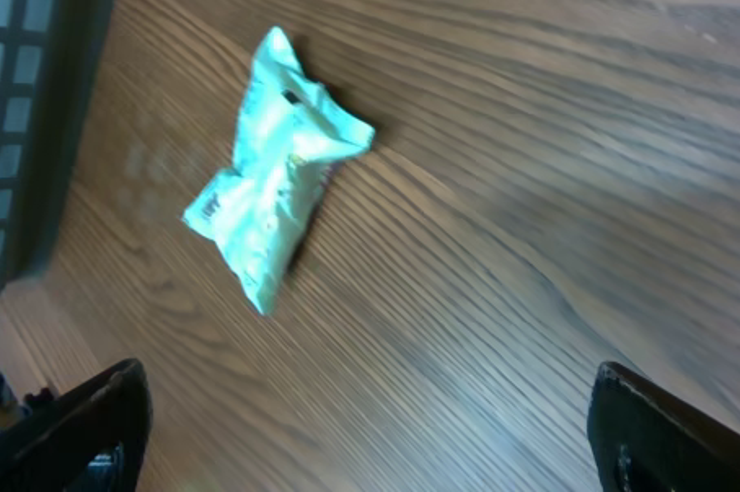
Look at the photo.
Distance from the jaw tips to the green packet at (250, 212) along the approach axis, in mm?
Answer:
Roughly 163 millimeters.
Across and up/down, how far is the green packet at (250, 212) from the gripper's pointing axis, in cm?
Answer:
Left 5.9 centimeters and down 4.5 centimeters.
